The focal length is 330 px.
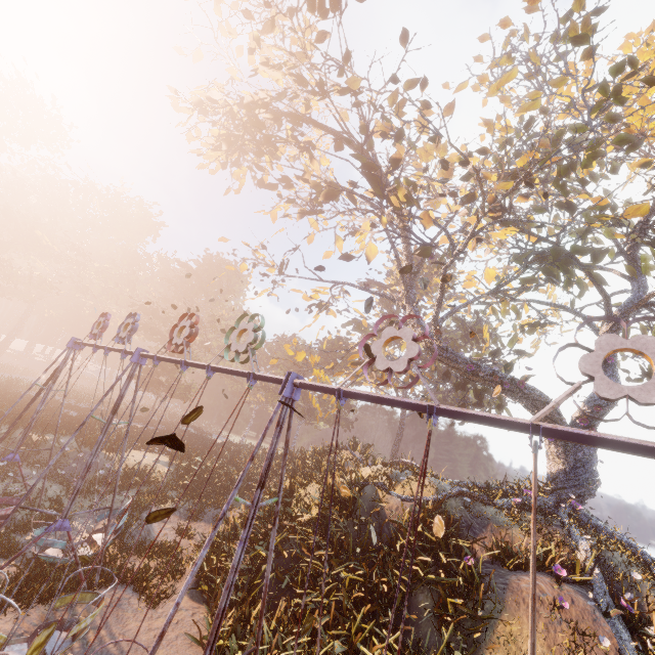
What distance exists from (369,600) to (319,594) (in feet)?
4.84

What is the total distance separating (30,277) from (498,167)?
5814 cm

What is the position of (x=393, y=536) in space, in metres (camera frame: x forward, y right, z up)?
(10.16, 2.05, -6.50)

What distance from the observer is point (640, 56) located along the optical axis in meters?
21.5

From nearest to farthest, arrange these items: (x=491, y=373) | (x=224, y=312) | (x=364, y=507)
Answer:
(x=364, y=507) < (x=491, y=373) < (x=224, y=312)

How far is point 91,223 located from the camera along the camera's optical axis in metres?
54.0

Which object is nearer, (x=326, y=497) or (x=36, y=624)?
(x=36, y=624)

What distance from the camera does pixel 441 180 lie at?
6.74 metres

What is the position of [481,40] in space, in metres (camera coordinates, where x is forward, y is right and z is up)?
(15.93, 7.49, 13.96)

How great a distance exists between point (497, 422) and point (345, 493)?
10.5 ft

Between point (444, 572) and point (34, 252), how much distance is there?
219ft

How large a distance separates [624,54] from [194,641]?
3788 centimetres

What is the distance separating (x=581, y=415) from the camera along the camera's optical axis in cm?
1551

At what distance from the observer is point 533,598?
311 cm

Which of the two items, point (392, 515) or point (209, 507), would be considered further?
point (209, 507)

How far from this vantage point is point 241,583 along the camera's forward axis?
9961 mm

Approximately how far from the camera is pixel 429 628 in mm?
8461

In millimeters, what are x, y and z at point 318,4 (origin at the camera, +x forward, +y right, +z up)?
(12742, -338, 12563)

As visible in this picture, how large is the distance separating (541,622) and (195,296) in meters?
55.7

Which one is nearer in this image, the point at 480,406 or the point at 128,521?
the point at 128,521

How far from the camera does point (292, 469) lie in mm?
21875

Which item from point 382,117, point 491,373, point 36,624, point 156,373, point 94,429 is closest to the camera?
point 36,624

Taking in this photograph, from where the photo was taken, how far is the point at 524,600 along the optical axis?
8.66 meters
